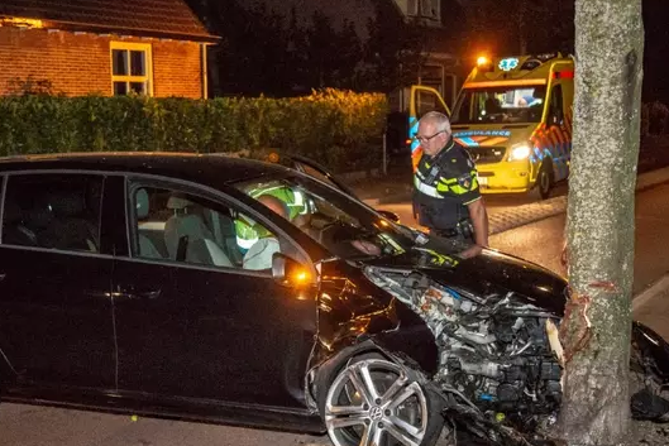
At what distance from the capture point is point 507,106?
19300 mm

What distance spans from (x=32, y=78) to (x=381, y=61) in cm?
1306

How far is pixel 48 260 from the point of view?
5650 mm

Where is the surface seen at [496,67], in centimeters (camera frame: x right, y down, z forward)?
(334, -321, 2027)

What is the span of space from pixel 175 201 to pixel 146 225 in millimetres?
322

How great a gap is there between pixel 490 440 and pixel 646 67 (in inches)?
1981

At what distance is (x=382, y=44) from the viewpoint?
30426 mm

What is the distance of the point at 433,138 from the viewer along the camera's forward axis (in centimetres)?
703

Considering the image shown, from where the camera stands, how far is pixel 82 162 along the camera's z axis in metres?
5.81

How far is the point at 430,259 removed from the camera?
5.80m

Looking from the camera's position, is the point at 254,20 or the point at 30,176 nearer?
the point at 30,176

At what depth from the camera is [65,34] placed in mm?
21073

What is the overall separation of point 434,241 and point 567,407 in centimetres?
161

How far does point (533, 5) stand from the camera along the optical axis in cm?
3094

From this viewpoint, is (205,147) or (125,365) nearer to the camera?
(125,365)

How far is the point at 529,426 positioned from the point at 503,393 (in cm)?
22

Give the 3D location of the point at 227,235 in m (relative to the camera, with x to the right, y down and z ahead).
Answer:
(-0.66, 0.08, 5.94)

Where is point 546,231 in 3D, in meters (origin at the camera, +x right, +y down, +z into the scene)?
(3.12, 0.13, 14.39)

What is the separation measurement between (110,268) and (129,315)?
0.30 m

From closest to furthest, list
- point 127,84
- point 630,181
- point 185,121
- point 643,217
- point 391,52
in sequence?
point 630,181, point 643,217, point 185,121, point 127,84, point 391,52

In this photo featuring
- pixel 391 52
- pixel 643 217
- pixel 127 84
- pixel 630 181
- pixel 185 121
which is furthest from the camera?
pixel 391 52

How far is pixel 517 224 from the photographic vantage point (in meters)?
15.2

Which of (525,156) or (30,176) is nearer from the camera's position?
(30,176)
